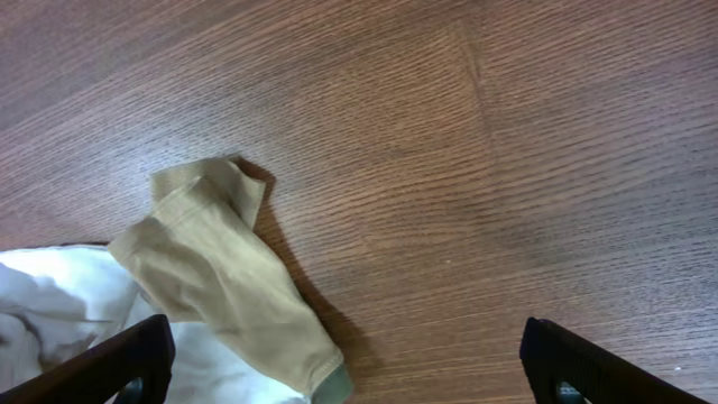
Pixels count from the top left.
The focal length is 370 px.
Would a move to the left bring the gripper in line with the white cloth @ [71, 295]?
Yes
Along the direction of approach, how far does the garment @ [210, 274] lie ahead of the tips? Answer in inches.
3.9
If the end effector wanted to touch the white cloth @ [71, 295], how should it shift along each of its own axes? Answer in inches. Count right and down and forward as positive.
[-7.7, 3.6, 4.9]
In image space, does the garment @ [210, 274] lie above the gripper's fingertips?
Yes
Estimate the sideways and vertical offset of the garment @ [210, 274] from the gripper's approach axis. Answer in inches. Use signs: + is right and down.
[-3.3, 2.1]
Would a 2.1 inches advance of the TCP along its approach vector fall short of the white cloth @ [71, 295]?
Yes
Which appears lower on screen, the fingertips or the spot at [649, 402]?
The spot at [649, 402]
